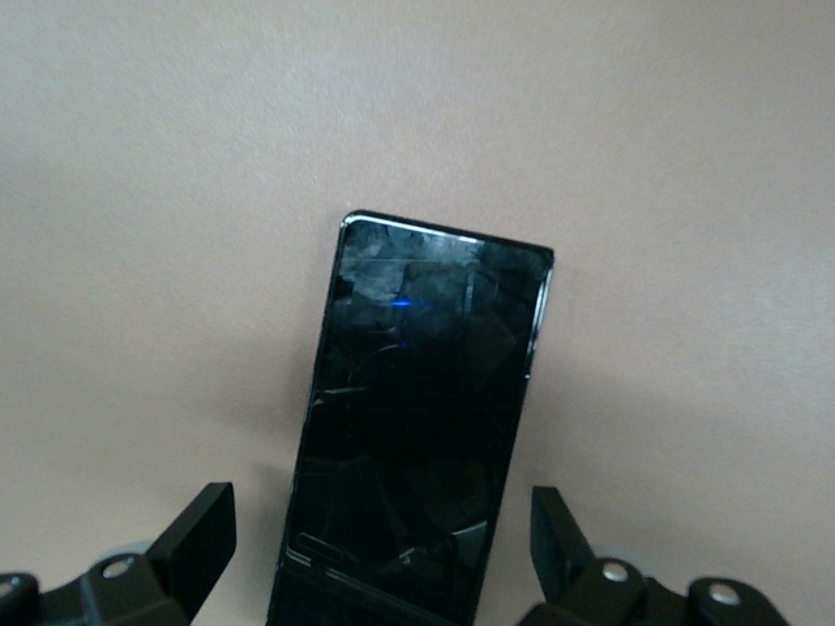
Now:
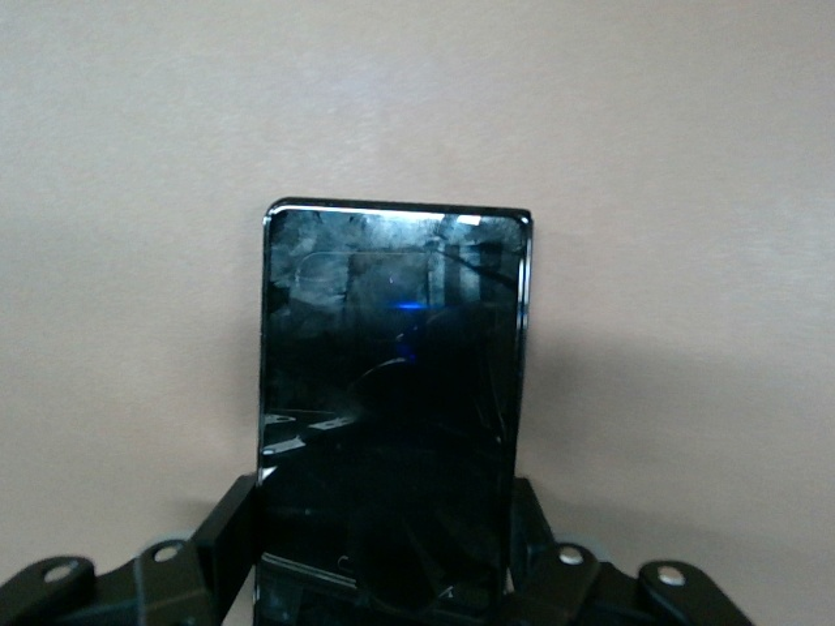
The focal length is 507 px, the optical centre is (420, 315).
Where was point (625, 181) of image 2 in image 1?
[636, 235]
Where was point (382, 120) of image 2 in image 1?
[448, 149]
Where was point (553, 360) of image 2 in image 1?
[553, 371]
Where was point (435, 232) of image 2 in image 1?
[476, 255]
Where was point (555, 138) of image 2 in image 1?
[586, 190]
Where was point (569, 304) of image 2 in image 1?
[573, 327]
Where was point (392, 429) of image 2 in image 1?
[412, 406]
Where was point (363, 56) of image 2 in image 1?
[442, 93]
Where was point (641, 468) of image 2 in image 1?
[608, 472]
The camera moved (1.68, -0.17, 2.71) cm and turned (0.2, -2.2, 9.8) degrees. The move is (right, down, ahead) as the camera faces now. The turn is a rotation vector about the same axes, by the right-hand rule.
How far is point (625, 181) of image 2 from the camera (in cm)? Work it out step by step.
In image 1: (636, 235)
Lens distortion: small
Corrected for the turn = (636, 235) rotated by (-0.2, 2.2, -9.8) degrees = (642, 198)
Shift in x = 642 - 625 = 17 px
Pixels from centre = 642 - 420 = 222 px
Depth = (focal length × move right - pixels from centre × move ahead) / shift = (507 × 1.68 - 222 × 2.71) / 17 = (851.76 - 601.62) / 17 = 250.14 / 17 = 14.7 cm
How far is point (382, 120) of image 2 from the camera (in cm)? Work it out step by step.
In image 1: (448, 149)
Lens distortion: small
Corrected for the turn = (448, 149) rotated by (-0.2, 2.2, -9.8) degrees = (439, 147)
Shift in x = 439 - 382 = 57 px
Pixels from centre = 439 - 420 = 19 px
Depth = (focal length × move right - pixels from centre × move ahead) / shift = (507 × 1.68 - 19 × 2.71) / 57 = (851.76 - 51.49) / 57 = 800.27 / 57 = 14.0 cm
